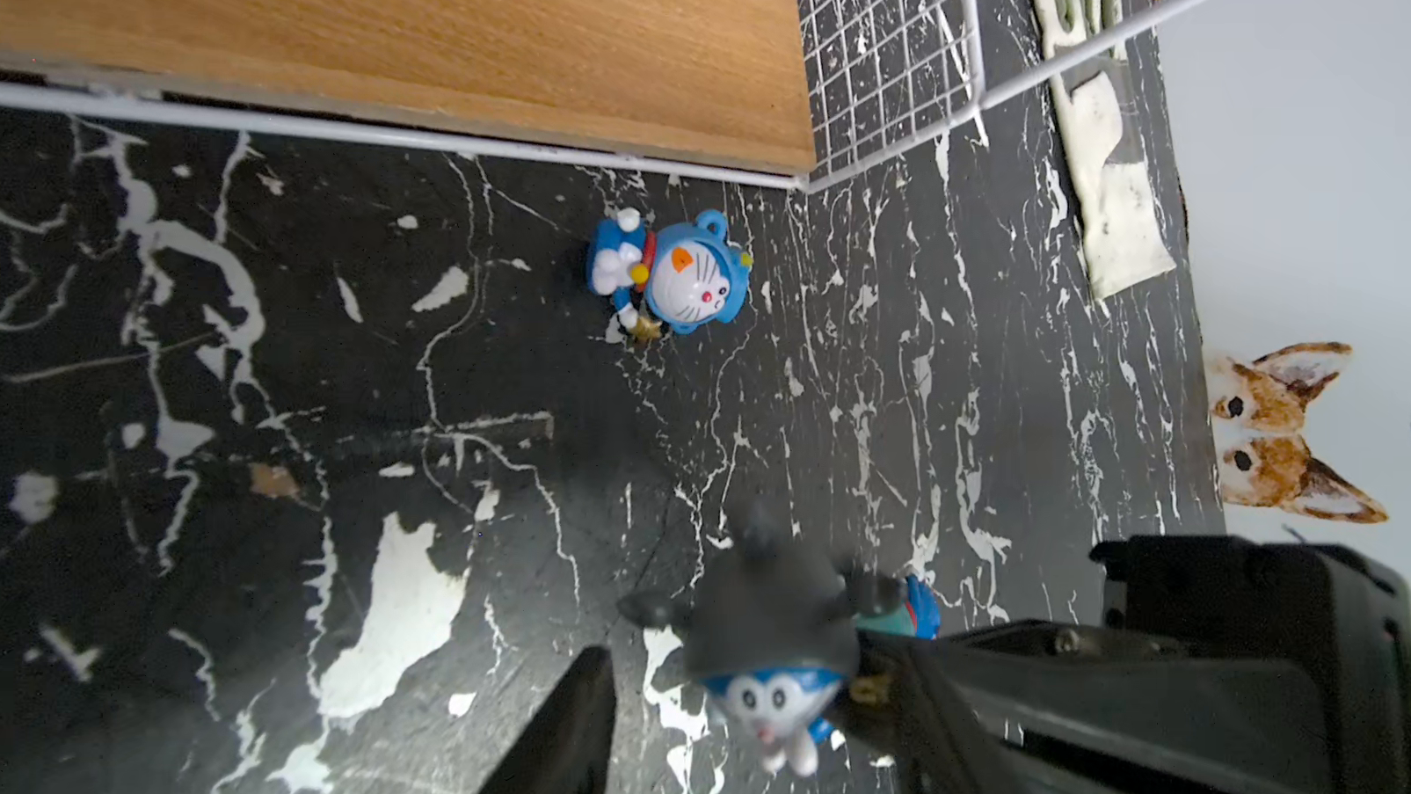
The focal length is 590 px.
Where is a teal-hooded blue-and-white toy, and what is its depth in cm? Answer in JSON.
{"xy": [672, 275], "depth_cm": 16.6}
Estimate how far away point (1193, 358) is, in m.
0.525
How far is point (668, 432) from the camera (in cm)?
18.8
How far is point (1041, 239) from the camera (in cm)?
36.4
